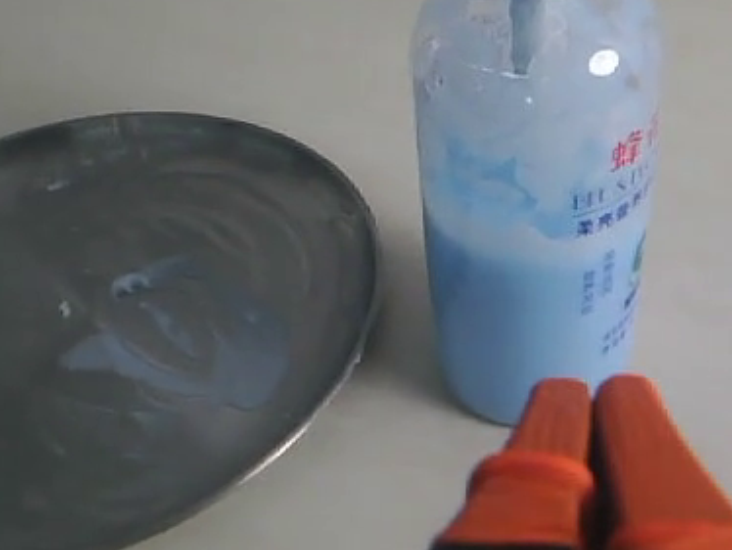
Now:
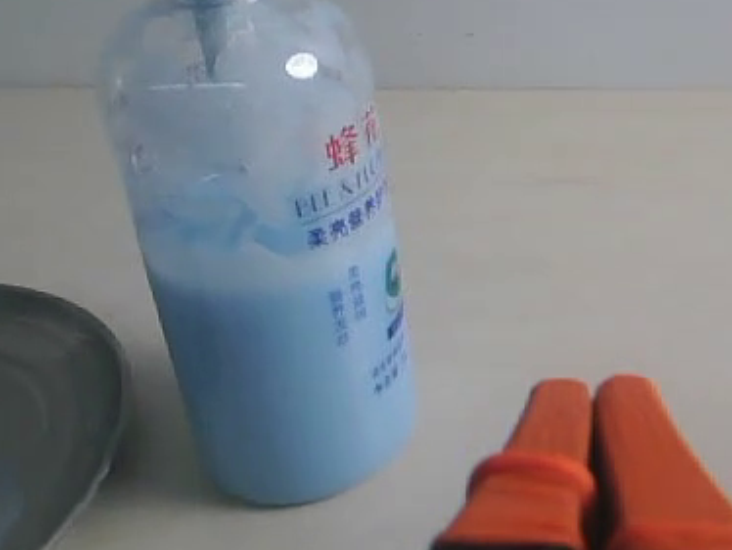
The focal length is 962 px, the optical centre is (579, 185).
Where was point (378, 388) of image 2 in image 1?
[606, 348]
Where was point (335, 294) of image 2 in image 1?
[589, 274]
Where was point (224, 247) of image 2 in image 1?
[500, 221]
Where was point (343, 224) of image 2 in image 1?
[610, 216]
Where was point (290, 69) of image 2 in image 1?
[592, 66]
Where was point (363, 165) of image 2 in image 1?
[639, 163]
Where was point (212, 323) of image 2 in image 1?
[475, 276]
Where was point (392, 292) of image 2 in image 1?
[636, 268]
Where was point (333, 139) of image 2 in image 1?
[620, 144]
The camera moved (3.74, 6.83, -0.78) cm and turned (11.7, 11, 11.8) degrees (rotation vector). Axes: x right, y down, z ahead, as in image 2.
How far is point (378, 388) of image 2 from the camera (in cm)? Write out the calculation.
In image 1: (606, 348)
Lens distortion: small
With the camera's turn undone = (606, 348) rotated by (-11.7, -11, -11.8) degrees = (473, 572)
Disparity in y = 572 − 388 = 184 px
Pixels from centre = 572 − 185 = 387 px
Depth = (focal length × move down − pixels from centre × move ahead) ÷ disparity = (962 × 6.83 − 387 × (-0.78)) ÷ 184 = (6570.46 − (-301.86)) ÷ 184 = 6872.32 ÷ 184 = 37.3 cm
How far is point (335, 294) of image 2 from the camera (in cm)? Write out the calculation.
In image 1: (589, 274)
Lens distortion: small
With the camera's turn undone = (589, 274) rotated by (-11.7, -11, -11.8) degrees = (440, 496)
Disparity in y = 496 − 294 = 202 px
Pixels from centre = 496 − 185 = 311 px
Depth = (focal length × move down − pixels from centre × move ahead) ÷ disparity = (962 × 6.83 − 311 × (-0.78)) ÷ 202 = (6570.46 − (-242.58)) ÷ 202 = 6813.04 ÷ 202 = 33.7 cm
